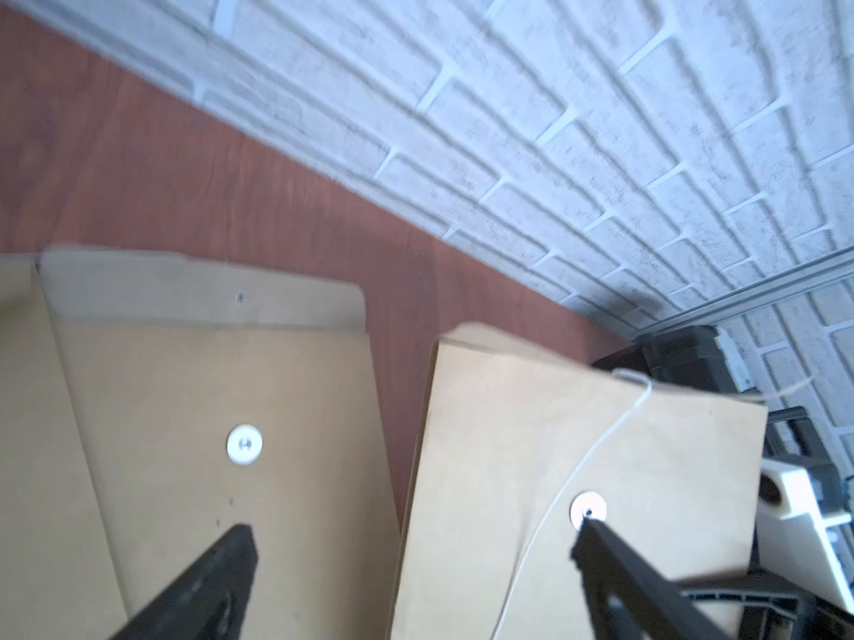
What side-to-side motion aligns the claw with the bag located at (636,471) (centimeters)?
12.7 centimeters right

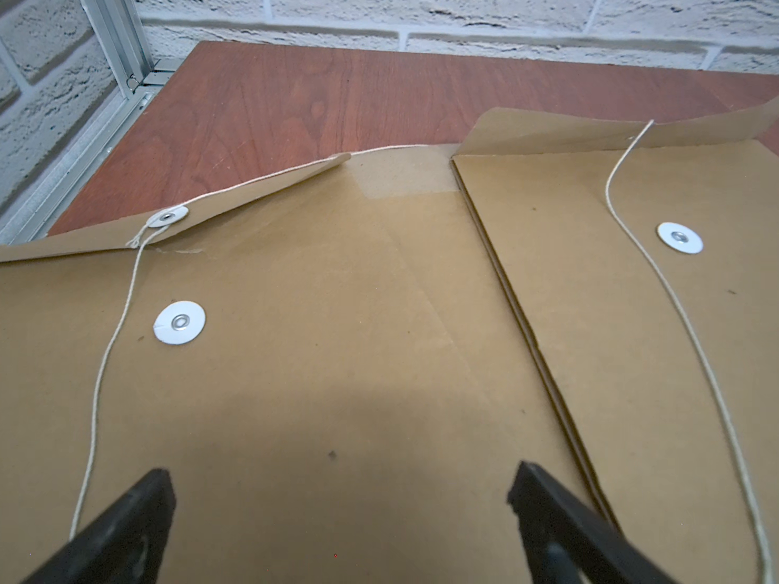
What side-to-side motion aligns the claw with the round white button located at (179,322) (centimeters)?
8.6 centimeters left

